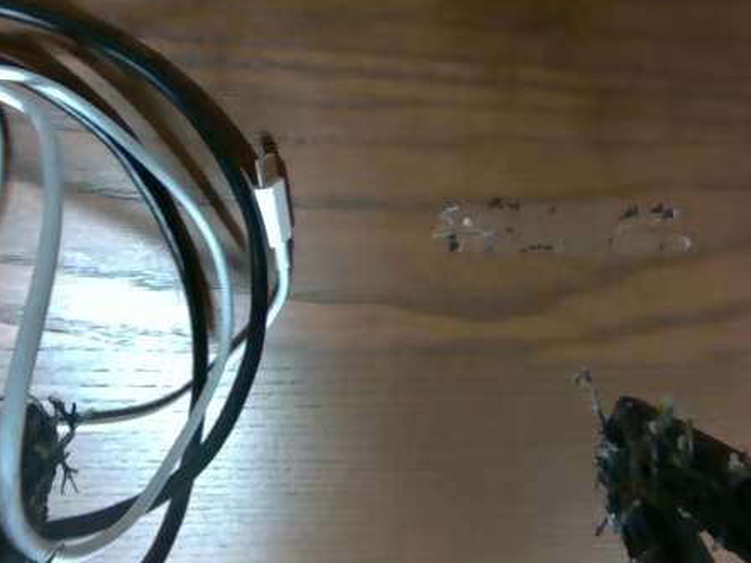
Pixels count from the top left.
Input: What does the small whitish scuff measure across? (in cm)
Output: Just about 1.5 centimeters.
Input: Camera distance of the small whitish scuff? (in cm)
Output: It's 15.9 centimeters away.
